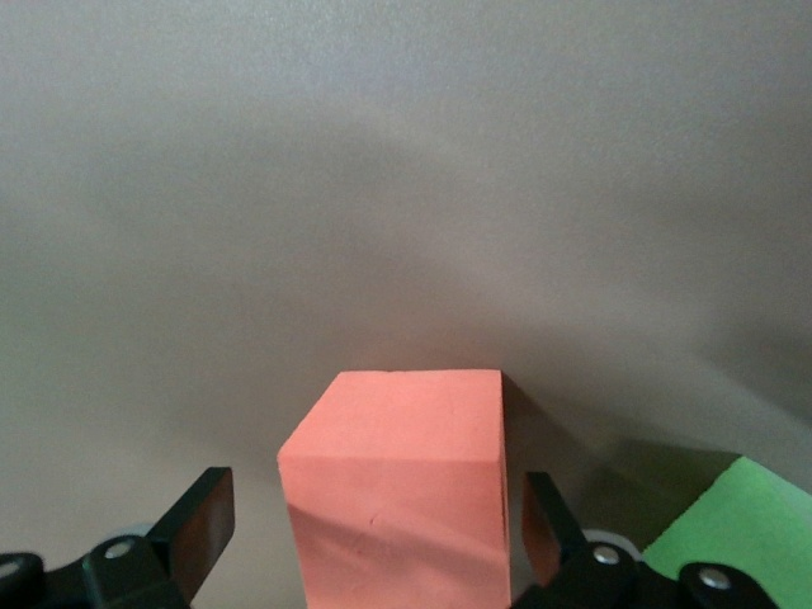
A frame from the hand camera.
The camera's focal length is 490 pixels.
Prompt: Exchanging the green block at pixel (749, 523) with the matte orange foam cube at pixel (393, 463), does the green block at pixel (749, 523) travel toward the image's left or right side?
Response: left

Prompt: If I stand where the camera is, which way do I move my hand to go from the matte orange foam cube at pixel (393, 463) to the green block at pixel (749, 523), right or left?
Response: right

